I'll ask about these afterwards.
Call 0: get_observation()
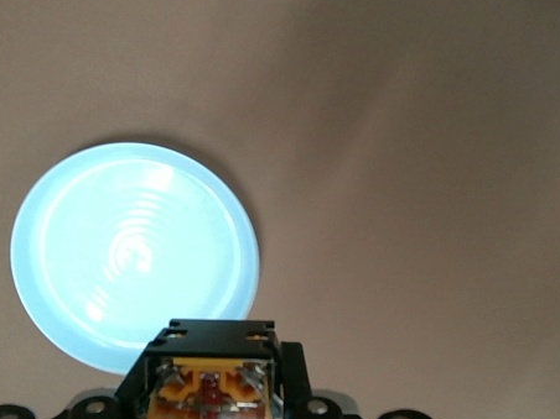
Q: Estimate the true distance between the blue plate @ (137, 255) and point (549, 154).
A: Roughly 0.326 metres.
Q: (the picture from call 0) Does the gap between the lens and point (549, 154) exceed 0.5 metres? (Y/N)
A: N
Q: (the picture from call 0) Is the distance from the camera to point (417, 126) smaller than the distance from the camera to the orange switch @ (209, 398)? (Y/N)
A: N
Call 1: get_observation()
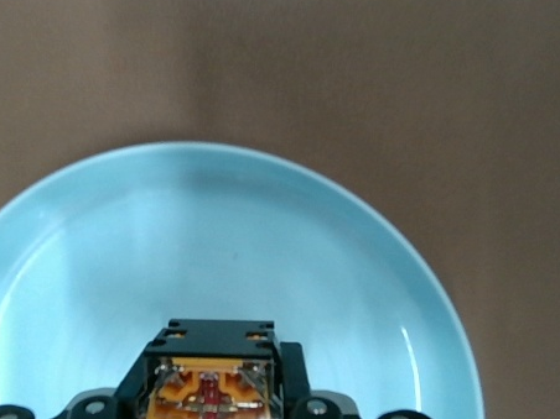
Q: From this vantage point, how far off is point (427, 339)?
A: The camera is 0.162 metres from point (427, 339).
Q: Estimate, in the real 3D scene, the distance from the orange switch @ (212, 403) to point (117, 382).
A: Roughly 0.070 metres.
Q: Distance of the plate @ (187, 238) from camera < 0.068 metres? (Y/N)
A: N
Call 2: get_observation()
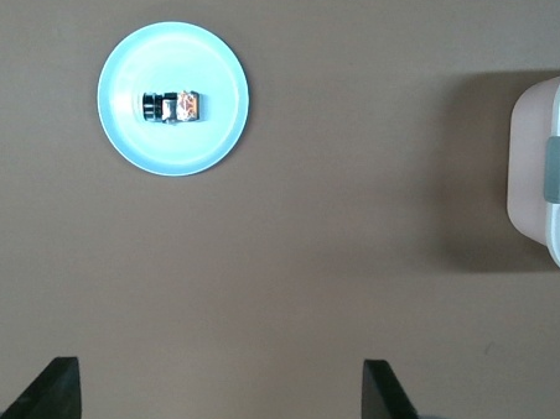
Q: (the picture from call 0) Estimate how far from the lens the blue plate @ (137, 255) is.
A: The camera is 0.365 metres from the blue plate @ (137, 255).
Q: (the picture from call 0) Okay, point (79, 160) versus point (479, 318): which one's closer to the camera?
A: That's point (79, 160).
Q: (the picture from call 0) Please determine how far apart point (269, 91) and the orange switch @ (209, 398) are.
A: I'd say 0.264 metres.
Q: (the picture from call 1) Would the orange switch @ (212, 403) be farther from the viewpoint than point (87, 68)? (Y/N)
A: N
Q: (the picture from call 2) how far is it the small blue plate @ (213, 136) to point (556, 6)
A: Close to 0.452 metres.
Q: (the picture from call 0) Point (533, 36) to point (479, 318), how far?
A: About 0.222 metres apart.
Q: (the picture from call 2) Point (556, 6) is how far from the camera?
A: The camera is 0.604 metres from point (556, 6).
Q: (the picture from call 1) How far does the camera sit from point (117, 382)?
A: 0.174 metres, roughly.
